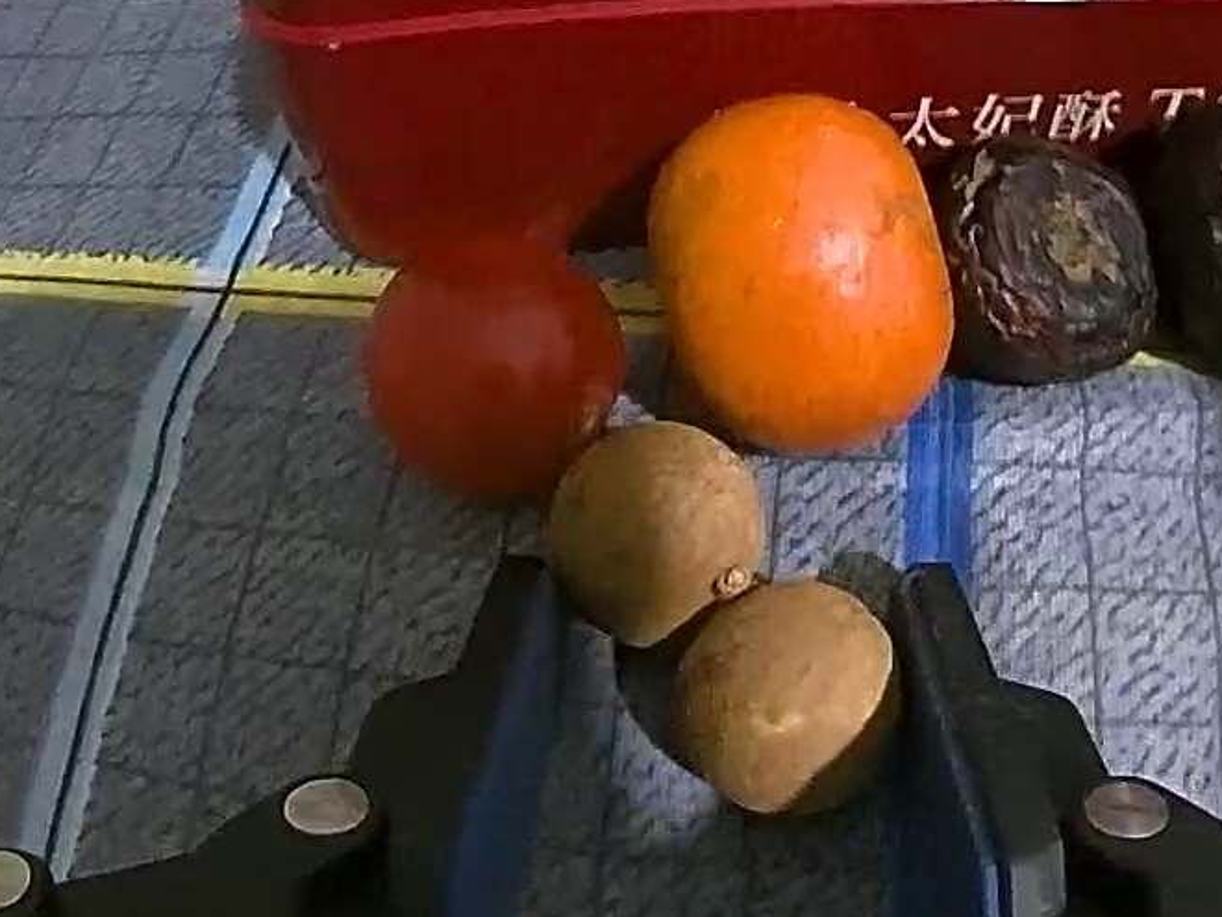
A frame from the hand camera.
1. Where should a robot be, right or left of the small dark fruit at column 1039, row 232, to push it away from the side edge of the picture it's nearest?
Right.
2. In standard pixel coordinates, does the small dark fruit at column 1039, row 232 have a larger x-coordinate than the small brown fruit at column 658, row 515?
Yes.
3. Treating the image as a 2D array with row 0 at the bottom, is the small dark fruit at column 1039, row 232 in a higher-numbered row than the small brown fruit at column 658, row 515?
Yes.
